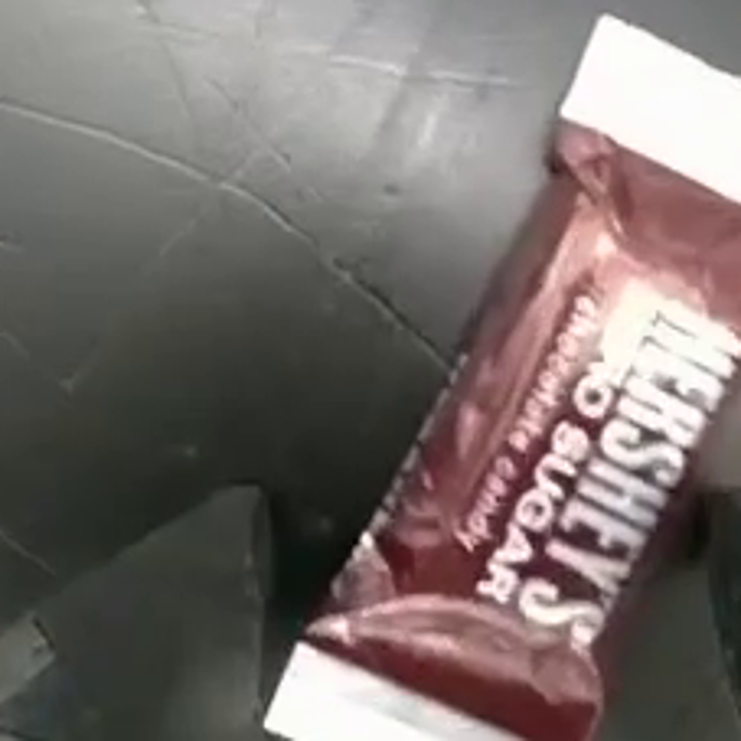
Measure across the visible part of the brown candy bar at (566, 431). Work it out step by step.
True size ≈ 2.5 cm
Opposite edges: (452, 377), (685, 489)
Size in pixels = √((685 - 452)² + (489 - 377)²) = 259 px
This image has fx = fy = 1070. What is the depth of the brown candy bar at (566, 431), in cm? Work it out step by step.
Distance = focal length · true size / size in pixels = 1070 · 2.5 / 259 = 10.3 cm
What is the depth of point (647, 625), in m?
0.11
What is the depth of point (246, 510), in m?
0.10
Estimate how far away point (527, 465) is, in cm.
10.1
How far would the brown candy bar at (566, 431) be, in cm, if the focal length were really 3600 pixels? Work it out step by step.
Distance = focal length · true size / size in pixels = 3600 · 2.5 / 259 = 34.7 cm
